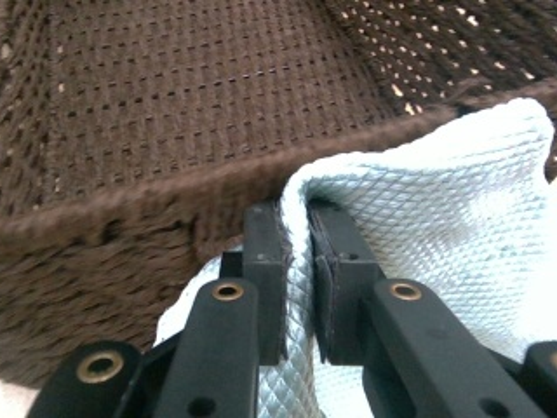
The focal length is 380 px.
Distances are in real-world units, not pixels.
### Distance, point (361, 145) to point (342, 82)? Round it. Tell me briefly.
Somewhere around 9 in.

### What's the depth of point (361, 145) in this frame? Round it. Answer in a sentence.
The camera is 4 in from point (361, 145).

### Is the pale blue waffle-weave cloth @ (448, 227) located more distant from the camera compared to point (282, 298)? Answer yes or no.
yes

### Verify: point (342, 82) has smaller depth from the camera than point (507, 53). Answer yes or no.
no

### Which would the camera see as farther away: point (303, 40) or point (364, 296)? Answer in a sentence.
I'd go with point (303, 40).

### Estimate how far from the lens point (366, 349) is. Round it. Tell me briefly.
Around 3 in.

